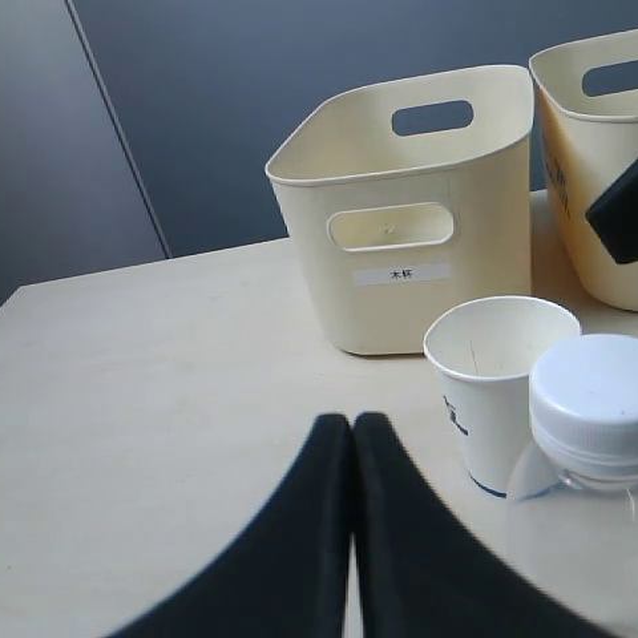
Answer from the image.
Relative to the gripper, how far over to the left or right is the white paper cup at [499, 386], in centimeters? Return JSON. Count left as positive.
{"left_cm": -7.3}

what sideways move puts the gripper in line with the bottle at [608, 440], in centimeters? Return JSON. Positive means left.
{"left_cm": -6.8}

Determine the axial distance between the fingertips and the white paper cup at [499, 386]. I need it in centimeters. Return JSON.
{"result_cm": 17.6}

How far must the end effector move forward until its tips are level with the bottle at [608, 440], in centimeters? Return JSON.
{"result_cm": 4.8}

